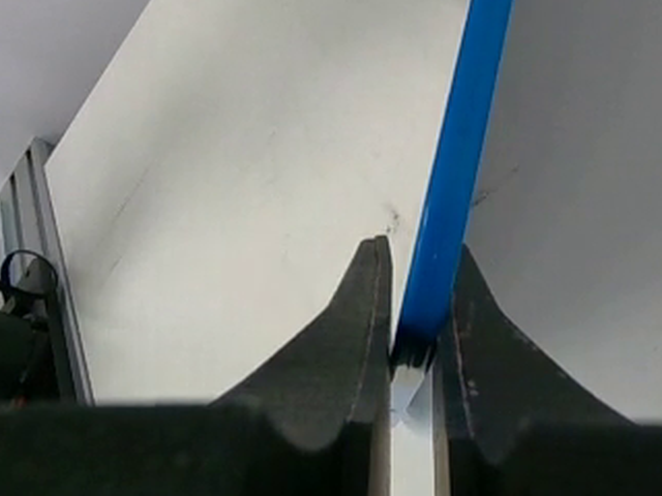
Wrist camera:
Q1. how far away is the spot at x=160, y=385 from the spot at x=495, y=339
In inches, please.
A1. 14.3

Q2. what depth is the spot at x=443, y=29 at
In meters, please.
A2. 0.362

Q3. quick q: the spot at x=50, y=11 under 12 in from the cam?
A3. no

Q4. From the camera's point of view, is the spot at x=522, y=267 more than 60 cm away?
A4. no

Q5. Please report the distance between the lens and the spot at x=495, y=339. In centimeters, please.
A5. 9.8

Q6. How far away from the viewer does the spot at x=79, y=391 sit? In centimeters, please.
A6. 50.5

